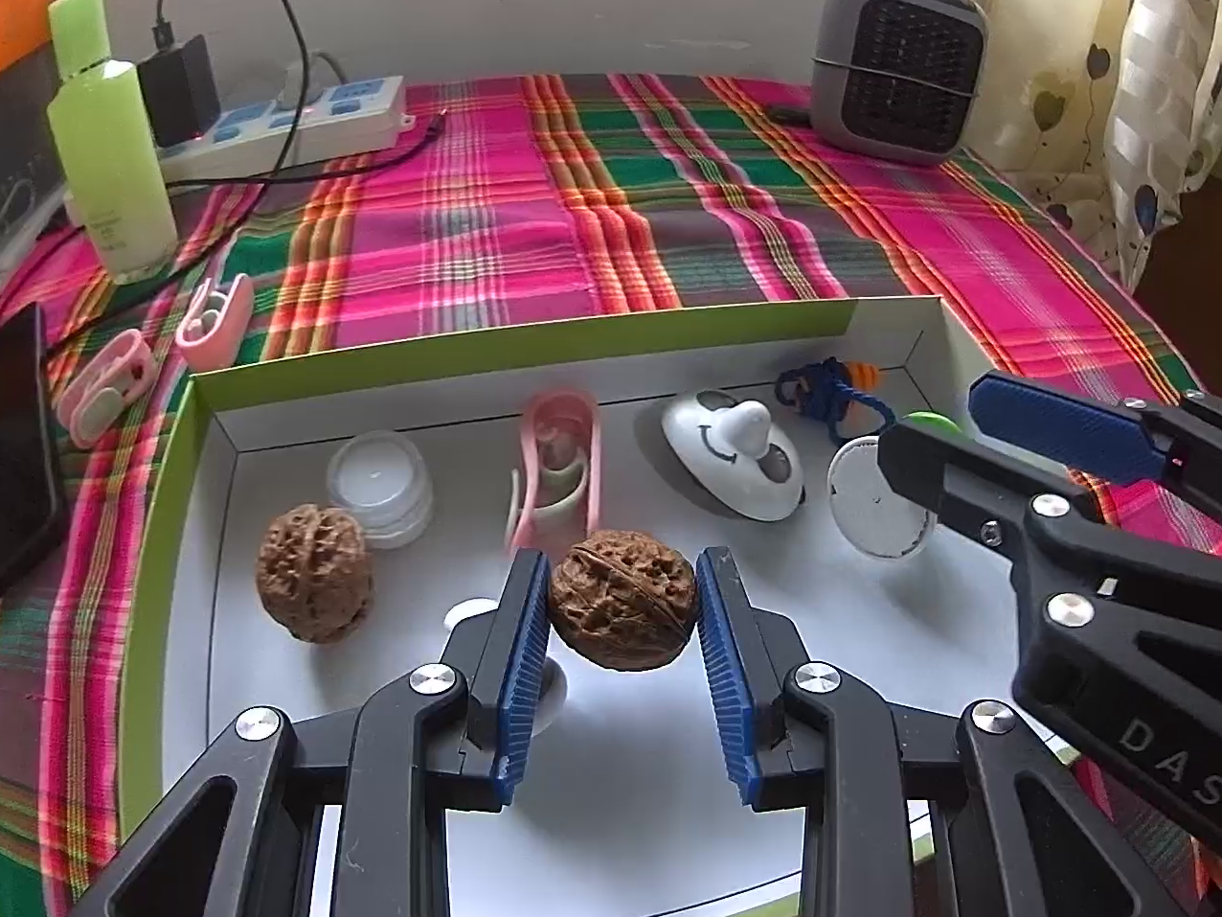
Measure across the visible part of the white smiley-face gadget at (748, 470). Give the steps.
Physical span ~ 4.1 cm
Edge pixels: (694, 394), (784, 519)
Span in the image = sqrt((784 - 694)**2 + (519 - 394)**2) = 154 px
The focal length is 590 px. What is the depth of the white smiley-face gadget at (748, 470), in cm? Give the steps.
Depth = focal length * physical span / span in the image = 590 * 4.1 / 154 = 15.7 cm
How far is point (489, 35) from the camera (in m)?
0.426
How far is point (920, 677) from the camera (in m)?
0.130
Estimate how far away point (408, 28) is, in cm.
40.1
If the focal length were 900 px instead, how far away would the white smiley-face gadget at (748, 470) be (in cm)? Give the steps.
Depth = focal length * physical span / span in the image = 900 * 4.1 / 154 = 24.0 cm
